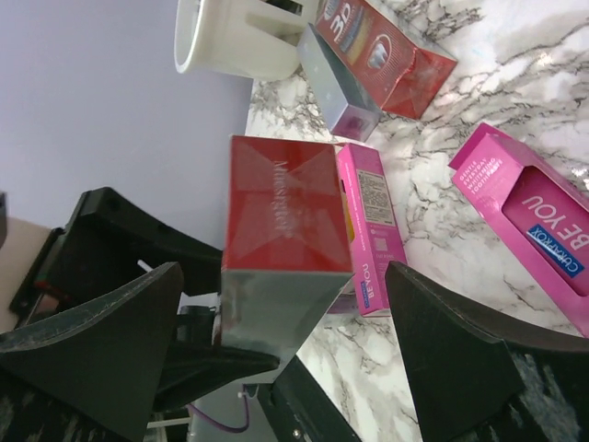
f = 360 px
Suppose the robot wants the pink carton @ x=532, y=207 to leave its view as fast as possible. Should it rotate the camera left or right?
a. left
b. right
a.

Is the pink carton @ x=532, y=207 more or less of a hazard to an arm working on the left side of the view than to one on the right?
a. more
b. less
b.

